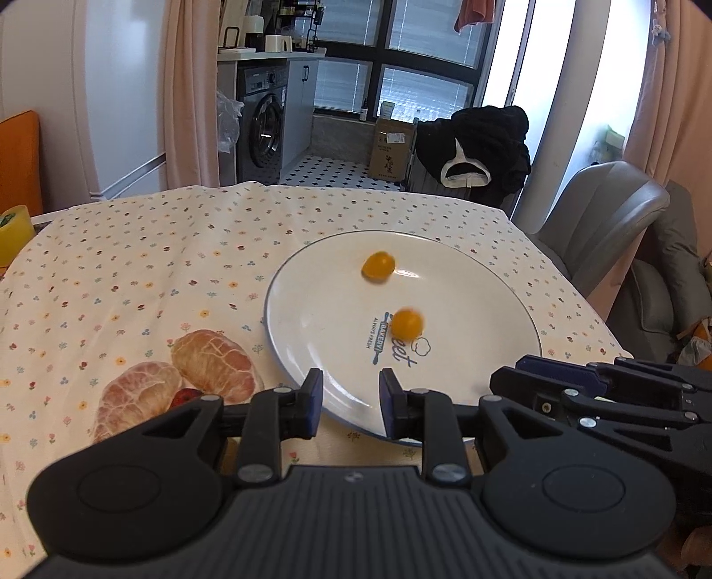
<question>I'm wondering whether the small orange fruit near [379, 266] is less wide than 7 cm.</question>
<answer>yes</answer>
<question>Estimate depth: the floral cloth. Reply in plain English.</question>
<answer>Depth: 24 cm.</answer>
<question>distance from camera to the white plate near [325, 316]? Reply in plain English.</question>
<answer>It's 26 cm away.</answer>
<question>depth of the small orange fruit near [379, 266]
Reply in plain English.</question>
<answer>Looks like 29 cm.</answer>
